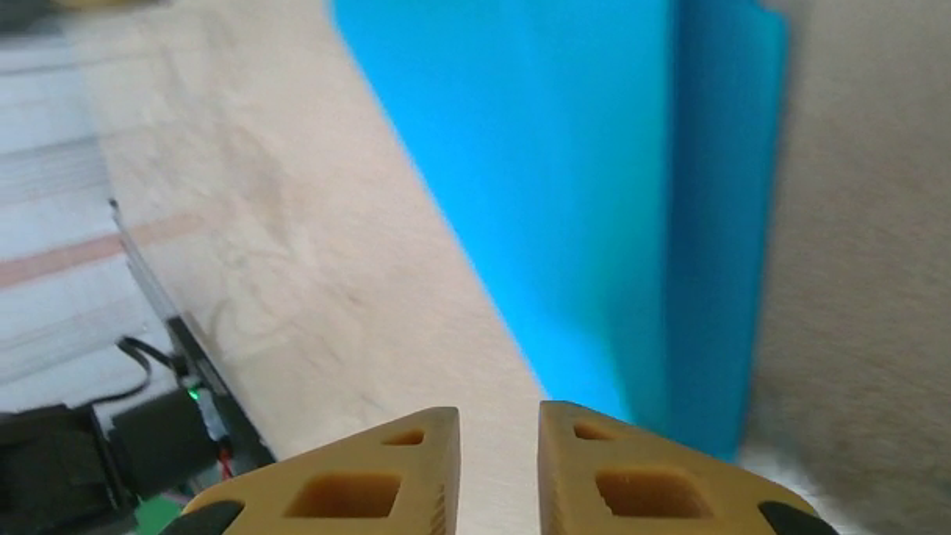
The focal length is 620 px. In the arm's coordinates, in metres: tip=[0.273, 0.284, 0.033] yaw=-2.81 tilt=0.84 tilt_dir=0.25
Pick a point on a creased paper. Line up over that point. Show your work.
Creased paper: pixel (579, 119)
Going straight down, the gripper lands at: (611, 360)
Error right in the picture ~ -0.010 m
Error up in the picture ~ 0.042 m
Picture right, in the arm's axes = (cos(yaw), sin(yaw)) = (cos(-2.81), sin(-2.81)) = (-0.946, -0.326)
Picture up, in the arm's axes = (-sin(yaw), cos(yaw)) = (0.326, -0.946)
Move = error right * picture right + error up * picture up = -0.010 * (-0.946, -0.326) + 0.042 * (0.326, -0.946) = (0.023, -0.036) m
New position = tip + move = (0.273, 0.284) + (0.023, -0.036) = (0.296, 0.248) m
Length of the move = sqrt(0.023**2 + (-0.036)**2) = 0.043 m
Lined up before moving (within 0.02 m)? 0.043 >= 0.02, so no
